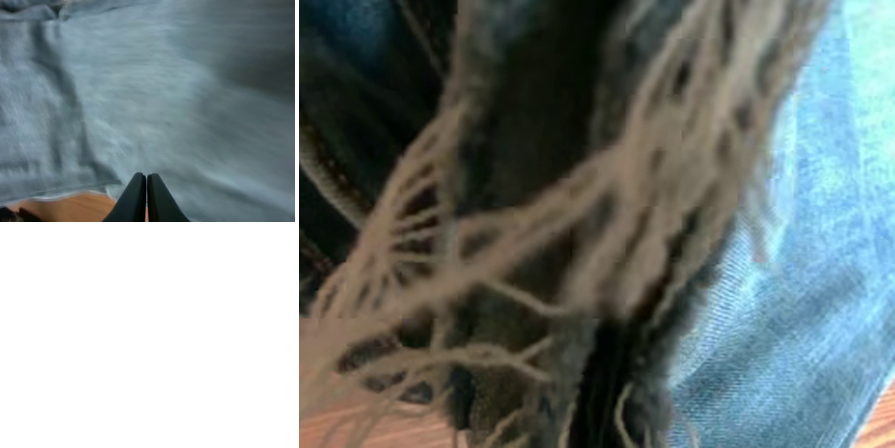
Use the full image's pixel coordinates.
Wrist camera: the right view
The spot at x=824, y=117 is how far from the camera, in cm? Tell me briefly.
The spot at x=824, y=117 has a depth from the camera of 22.9 centimetres.

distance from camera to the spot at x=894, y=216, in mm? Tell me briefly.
Along the camera's viewing axis, the spot at x=894, y=216 is 249 millimetres out.

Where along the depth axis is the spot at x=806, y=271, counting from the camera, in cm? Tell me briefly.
In this image, the depth of the spot at x=806, y=271 is roughly 24.8 centimetres.

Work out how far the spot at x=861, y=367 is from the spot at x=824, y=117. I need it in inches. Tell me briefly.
Measured in 3D, the distance from the spot at x=861, y=367 to the spot at x=824, y=117 is 4.6 inches.

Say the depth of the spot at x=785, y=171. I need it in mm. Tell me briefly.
Looking through the camera, the spot at x=785, y=171 is about 232 millimetres away.

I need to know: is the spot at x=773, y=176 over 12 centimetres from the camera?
yes

